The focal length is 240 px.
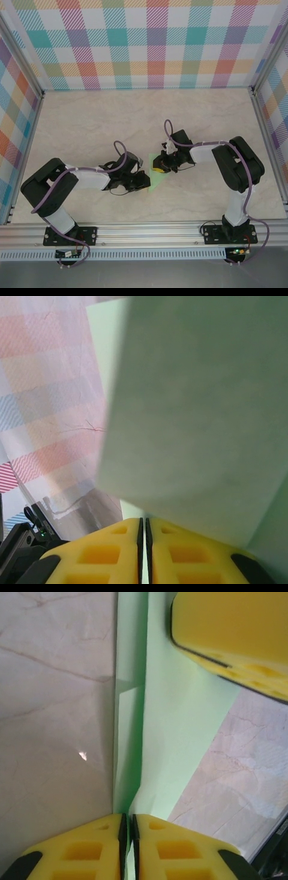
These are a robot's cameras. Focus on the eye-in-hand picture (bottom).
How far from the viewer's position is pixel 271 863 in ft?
1.064

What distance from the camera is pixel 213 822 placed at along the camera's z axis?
0.165 meters

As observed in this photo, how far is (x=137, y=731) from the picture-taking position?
0.282 ft

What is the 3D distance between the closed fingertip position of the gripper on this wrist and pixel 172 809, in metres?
0.034

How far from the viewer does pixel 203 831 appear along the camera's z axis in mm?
157

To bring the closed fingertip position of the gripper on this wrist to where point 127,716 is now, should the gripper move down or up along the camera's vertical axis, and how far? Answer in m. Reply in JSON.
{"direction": "up", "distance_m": 0.042}

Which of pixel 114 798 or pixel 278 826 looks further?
pixel 278 826

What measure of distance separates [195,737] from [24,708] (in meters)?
0.082

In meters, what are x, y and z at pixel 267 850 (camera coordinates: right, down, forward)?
(0.157, 0.147, 0.310)

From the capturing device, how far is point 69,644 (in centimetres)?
6.0

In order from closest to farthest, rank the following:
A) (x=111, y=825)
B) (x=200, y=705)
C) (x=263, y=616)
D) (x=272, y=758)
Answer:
(x=263, y=616)
(x=111, y=825)
(x=200, y=705)
(x=272, y=758)

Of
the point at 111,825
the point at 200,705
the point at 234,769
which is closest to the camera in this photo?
the point at 111,825

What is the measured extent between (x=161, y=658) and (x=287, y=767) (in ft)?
0.883

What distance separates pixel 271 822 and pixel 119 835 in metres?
0.297

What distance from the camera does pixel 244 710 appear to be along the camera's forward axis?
15.1cm

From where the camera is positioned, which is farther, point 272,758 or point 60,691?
point 272,758

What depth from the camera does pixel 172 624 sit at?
0.072 meters

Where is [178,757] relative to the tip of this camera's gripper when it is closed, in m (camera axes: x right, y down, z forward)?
(0.022, -0.025, 0.018)

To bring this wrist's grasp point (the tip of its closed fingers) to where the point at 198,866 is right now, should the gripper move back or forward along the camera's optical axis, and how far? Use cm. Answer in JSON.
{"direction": "back", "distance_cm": 3.4}

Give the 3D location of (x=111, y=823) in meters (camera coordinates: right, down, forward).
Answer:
(-0.011, 0.030, 0.079)

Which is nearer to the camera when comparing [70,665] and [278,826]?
[70,665]

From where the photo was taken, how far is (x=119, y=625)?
0.226ft

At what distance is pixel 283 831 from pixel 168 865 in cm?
36.2

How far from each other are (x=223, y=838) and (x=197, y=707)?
5.11 inches

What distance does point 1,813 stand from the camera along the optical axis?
5.8 centimetres

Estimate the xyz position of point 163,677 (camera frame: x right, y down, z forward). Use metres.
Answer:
(0.007, -0.021, 0.087)

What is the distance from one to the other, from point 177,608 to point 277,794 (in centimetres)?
28.5
